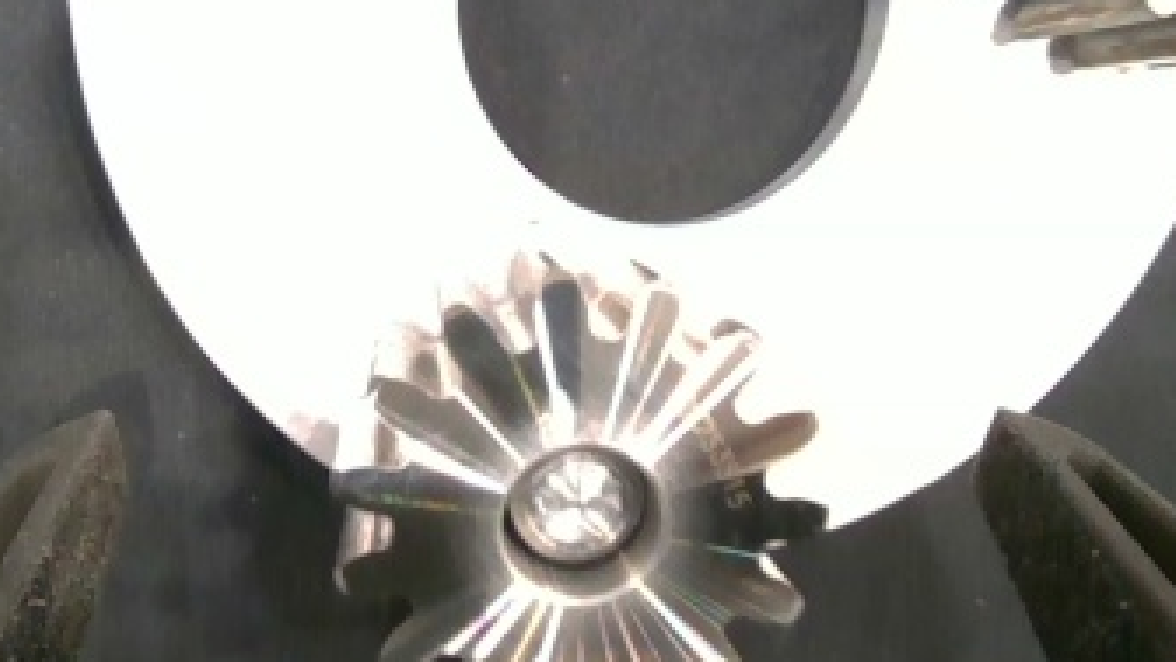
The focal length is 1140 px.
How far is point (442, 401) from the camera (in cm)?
11.0
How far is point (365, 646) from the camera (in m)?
0.161
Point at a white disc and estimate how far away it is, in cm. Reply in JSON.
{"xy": [932, 267], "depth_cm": 14.2}
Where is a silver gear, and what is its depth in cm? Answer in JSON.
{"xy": [565, 516], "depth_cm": 11.1}
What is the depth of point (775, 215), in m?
0.140
